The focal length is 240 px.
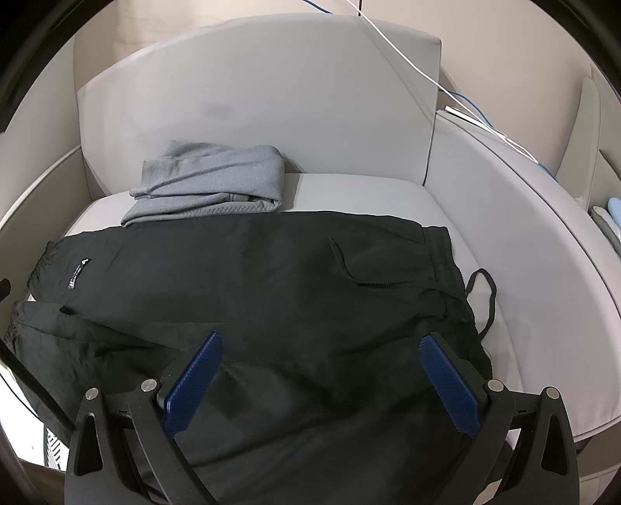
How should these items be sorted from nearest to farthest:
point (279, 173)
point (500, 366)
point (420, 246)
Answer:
point (500, 366) → point (420, 246) → point (279, 173)

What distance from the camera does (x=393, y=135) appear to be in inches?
19.93

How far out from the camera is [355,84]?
42.3 centimetres

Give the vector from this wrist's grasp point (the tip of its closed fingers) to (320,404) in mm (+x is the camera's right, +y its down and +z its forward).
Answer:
(4, 101, 79)

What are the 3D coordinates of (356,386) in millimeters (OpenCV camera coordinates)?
(43, 126, 224)

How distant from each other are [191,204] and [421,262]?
420 mm

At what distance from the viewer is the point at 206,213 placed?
16.18 inches

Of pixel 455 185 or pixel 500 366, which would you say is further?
pixel 455 185

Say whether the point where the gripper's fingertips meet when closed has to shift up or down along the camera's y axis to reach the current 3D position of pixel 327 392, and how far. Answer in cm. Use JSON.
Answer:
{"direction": "down", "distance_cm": 9.2}

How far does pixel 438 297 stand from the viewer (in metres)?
0.29

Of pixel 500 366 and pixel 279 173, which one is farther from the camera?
pixel 279 173

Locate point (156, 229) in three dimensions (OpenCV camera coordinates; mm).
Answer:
(-287, -64, 359)

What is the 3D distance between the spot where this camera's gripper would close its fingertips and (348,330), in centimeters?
14.6

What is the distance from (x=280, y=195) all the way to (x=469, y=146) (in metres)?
0.39

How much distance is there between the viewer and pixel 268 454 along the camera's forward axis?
0.557ft

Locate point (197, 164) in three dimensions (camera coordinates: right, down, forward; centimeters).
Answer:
(-26.8, -22.9, 46.5)

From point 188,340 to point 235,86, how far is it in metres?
0.55

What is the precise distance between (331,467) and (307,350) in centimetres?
13.0

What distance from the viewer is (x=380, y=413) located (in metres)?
0.20

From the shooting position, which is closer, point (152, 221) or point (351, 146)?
point (152, 221)

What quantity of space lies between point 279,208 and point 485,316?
0.41 m

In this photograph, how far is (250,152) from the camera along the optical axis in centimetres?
49.7

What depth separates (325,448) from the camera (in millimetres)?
177

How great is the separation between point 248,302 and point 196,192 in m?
0.28

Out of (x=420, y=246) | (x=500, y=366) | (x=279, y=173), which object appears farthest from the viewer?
(x=279, y=173)

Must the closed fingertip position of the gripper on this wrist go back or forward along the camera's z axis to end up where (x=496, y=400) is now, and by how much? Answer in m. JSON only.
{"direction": "back", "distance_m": 0.077}

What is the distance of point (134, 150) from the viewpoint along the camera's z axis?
0.50 m
